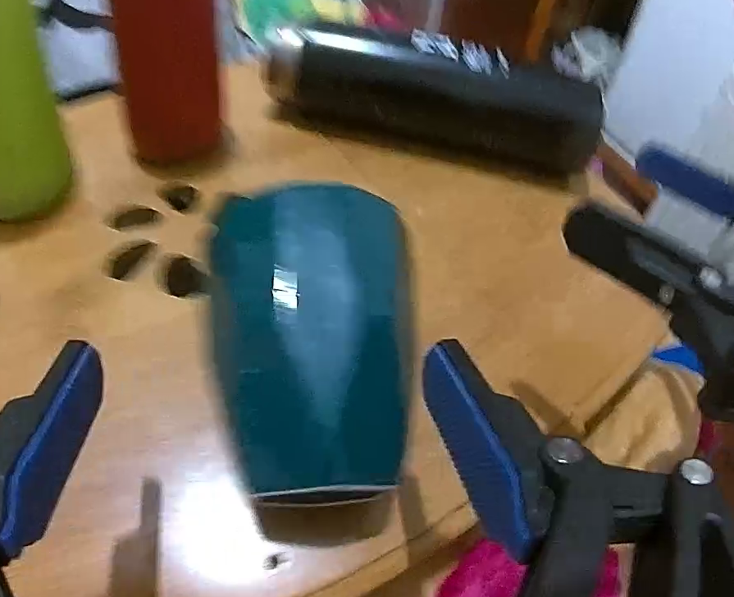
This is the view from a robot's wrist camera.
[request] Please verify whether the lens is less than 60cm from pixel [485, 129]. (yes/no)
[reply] Yes.
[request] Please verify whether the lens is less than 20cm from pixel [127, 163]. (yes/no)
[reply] No.
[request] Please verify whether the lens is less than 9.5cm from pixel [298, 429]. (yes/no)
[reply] No.
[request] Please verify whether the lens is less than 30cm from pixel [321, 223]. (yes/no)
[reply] Yes.
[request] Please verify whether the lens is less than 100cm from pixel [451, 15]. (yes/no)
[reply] No.
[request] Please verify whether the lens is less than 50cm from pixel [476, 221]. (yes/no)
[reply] Yes.
